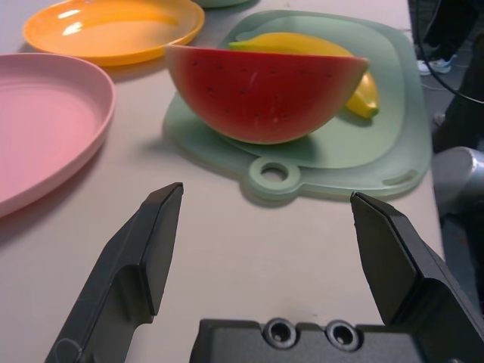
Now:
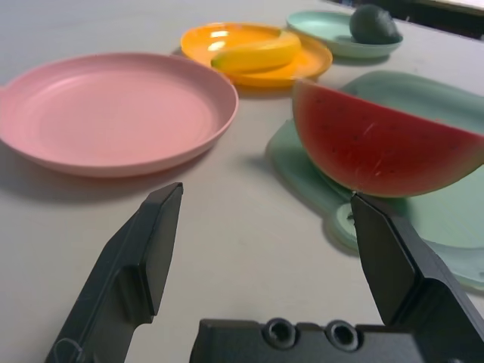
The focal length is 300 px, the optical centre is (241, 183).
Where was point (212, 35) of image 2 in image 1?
[60, 18]
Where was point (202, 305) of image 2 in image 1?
hidden
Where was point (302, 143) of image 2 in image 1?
[194, 112]
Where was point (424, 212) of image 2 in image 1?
[327, 142]
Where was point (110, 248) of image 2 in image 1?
on the gripper
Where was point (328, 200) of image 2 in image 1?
[238, 162]
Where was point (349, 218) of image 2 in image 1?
[262, 172]
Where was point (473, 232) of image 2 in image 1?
[370, 147]
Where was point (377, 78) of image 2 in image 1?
[254, 22]
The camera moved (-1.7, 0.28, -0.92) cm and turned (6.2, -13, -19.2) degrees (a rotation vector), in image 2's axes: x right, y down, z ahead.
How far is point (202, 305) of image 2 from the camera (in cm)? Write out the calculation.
Match in image 1: hidden, so can't triangulate
Estimated depth ≈ 16.1 cm
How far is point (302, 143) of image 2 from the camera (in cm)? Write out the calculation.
Match in image 1: (194, 112)
Lens distortion: small
Without the rotation = (194, 112) rotated by (-6.2, 13, 19.2) degrees = (282, 145)
Shift in x = 282 - 302 = -20 px
Pixels from centre = 282 - 241 = 41 px
Depth = (focal length * move right - pixels from centre * move ahead) / shift = (300 * (-1.7) - 41 * (-0.92)) / (-20) = (-510 - (-37.72)) / (-20) = -472.28 / (-20) = 23.6 cm
